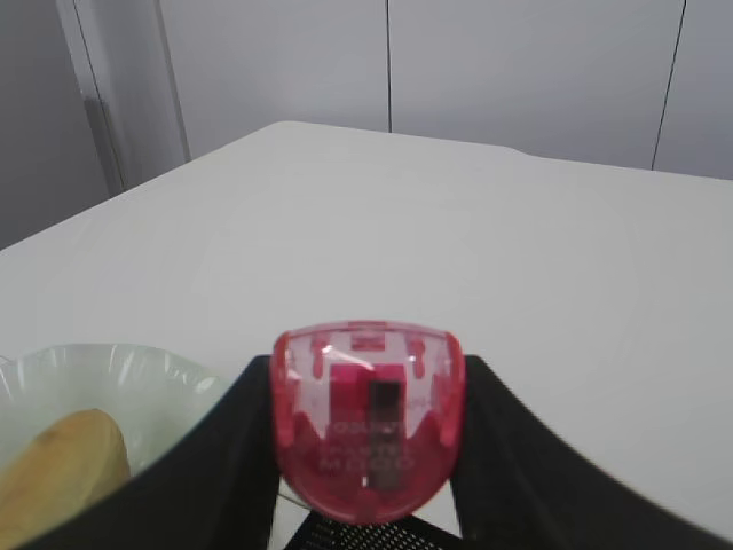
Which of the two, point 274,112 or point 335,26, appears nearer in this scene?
point 335,26

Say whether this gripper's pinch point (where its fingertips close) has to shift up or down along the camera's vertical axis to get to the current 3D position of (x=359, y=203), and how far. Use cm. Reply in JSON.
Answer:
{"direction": "up", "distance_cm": 8.6}

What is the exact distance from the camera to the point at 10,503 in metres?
0.250

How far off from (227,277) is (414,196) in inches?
10.15

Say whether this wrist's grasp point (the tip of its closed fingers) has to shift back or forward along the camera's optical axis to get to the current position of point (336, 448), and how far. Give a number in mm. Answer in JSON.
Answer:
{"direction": "back", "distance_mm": 21}

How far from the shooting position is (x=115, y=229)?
664 mm

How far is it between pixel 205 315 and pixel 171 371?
0.137 metres

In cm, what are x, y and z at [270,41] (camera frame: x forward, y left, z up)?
(99.4, 17.2, 37.2)

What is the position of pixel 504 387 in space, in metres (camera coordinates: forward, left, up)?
(0.101, -0.024, -0.024)

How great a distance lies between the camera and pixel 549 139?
0.869 metres

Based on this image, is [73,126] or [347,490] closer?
[347,490]

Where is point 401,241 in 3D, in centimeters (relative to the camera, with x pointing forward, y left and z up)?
(59.2, -3.5, 1.3)

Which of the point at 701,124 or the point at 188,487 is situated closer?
the point at 188,487

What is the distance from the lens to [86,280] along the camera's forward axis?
56.4cm

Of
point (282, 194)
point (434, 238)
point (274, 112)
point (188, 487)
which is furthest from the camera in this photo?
point (274, 112)

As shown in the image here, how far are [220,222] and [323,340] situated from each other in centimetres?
58.5

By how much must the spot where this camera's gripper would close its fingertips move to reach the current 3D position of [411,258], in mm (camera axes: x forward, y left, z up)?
(436, -44, 20)

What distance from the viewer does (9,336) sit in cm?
48.5

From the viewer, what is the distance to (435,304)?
0.485 metres

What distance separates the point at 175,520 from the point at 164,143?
133.3 cm

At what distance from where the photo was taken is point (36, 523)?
0.246 metres

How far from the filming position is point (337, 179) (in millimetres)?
758

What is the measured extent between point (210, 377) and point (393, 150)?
21.99 inches

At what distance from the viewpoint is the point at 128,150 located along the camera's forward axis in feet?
4.571

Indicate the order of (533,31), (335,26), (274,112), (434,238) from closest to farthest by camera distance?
1. (434,238)
2. (533,31)
3. (335,26)
4. (274,112)

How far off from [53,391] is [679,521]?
380 mm

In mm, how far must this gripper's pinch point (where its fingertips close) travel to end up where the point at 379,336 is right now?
20
